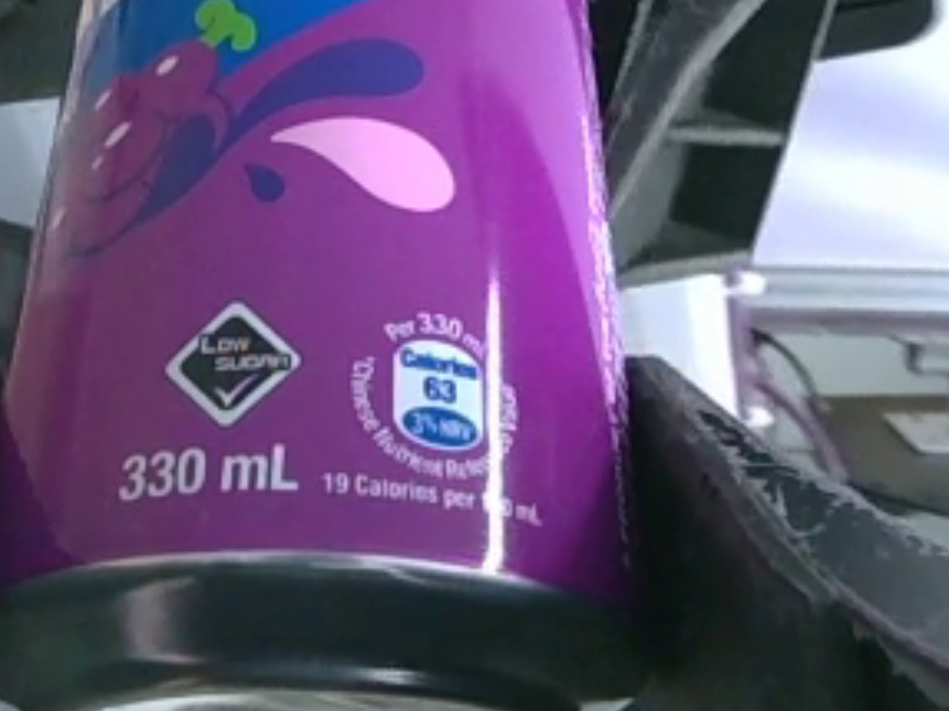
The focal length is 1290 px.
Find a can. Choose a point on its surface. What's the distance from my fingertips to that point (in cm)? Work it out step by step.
Where the fingertips would meet: pixel (322, 383), depth ≈ 14.8 cm
Can: pixel (305, 517), depth ≈ 9.6 cm
Forward = object depth - fingertip depth = 9.6 - 14.8 = -5.2 cm
Right of the fingertips ≈ 0.2 cm
Down from the fingertips ≈ 0.1 cm
Straight-line distance = sqrt(forward^2 + right^2 + down^2) = sqrt((-5.2)^2 + 0.2^2 + 0.1^2) = 5.2 cm
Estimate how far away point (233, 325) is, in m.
0.110
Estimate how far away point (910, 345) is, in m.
0.871
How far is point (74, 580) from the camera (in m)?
0.083
